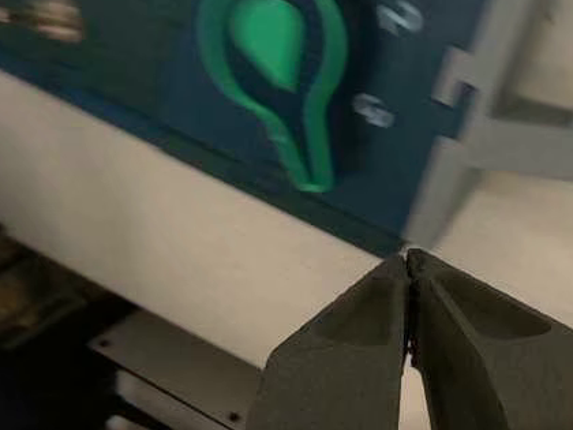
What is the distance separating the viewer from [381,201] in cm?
18.5

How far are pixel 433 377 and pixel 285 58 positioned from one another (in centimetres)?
10.5

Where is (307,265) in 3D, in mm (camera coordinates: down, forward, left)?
(26, 312, -12)

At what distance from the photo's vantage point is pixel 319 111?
0.586ft

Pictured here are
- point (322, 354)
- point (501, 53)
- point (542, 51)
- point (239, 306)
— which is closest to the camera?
point (322, 354)

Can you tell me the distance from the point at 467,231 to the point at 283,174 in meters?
0.106

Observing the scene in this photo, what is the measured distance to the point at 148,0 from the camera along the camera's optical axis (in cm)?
20.1

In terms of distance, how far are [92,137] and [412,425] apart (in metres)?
0.246

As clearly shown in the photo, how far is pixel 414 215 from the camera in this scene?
18.1cm

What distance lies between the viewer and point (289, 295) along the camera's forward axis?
12.84 inches

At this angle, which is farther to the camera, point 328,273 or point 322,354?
point 328,273

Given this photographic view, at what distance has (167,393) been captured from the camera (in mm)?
525

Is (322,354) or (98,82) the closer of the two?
(322,354)

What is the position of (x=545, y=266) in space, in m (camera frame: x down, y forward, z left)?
(0.023, 0.246, -0.115)

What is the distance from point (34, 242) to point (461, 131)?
1.118ft

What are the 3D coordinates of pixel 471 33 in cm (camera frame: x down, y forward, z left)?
(-5.1, 15.3, -5.2)

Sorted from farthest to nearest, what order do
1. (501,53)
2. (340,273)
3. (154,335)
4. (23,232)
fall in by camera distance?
1. (154,335)
2. (23,232)
3. (340,273)
4. (501,53)

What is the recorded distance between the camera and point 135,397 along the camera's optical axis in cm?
52.2

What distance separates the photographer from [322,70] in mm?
173

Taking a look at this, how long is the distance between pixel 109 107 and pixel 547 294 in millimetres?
199

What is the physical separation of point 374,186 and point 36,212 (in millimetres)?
296

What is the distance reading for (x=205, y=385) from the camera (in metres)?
0.533
